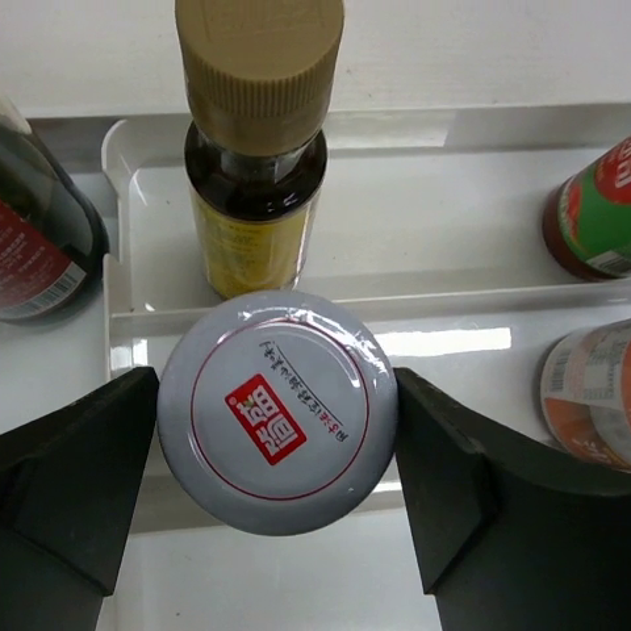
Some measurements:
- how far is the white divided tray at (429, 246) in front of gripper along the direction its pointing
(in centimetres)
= 9.7
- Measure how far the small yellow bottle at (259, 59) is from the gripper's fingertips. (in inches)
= 3.5
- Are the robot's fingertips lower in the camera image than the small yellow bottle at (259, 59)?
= Yes
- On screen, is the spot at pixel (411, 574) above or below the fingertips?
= Below
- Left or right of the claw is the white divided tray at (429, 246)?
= right
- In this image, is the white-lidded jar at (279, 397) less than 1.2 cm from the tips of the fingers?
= No
